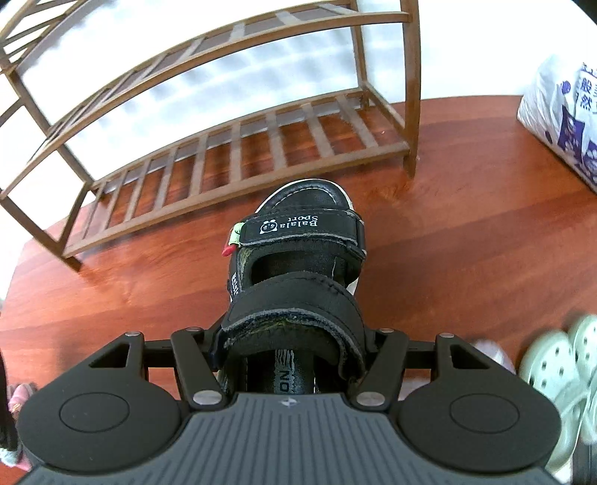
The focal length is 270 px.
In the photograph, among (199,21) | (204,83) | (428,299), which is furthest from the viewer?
(204,83)

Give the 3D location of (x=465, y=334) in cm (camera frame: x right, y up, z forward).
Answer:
(19.4, -8.7, 25.8)

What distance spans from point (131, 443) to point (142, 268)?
1.433 feet

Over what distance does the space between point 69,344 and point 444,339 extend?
1.835 ft

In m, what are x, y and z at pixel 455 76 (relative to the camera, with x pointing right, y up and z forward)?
(0.380, 0.410, 0.464)

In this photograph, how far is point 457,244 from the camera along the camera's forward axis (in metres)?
0.32

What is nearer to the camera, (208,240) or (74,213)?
(208,240)

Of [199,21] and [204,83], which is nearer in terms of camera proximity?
[199,21]

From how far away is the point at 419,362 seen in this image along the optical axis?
88mm

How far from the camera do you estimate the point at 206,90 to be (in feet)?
1.50

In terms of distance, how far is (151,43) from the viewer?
354mm

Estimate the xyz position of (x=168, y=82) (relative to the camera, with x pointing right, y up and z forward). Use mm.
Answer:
(-231, 327, 424)

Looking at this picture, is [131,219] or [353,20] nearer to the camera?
[353,20]

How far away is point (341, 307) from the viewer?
0.312 feet

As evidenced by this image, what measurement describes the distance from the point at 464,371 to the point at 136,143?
0.66m

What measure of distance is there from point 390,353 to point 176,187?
1.697 ft

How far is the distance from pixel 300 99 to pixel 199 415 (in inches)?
22.41

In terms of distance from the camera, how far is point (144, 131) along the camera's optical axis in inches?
19.60

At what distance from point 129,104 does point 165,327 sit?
0.44 m

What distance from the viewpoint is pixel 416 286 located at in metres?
0.30

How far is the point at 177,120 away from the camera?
496 mm

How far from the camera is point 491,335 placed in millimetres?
248

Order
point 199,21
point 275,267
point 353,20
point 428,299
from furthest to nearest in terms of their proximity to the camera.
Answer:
point 199,21
point 428,299
point 353,20
point 275,267
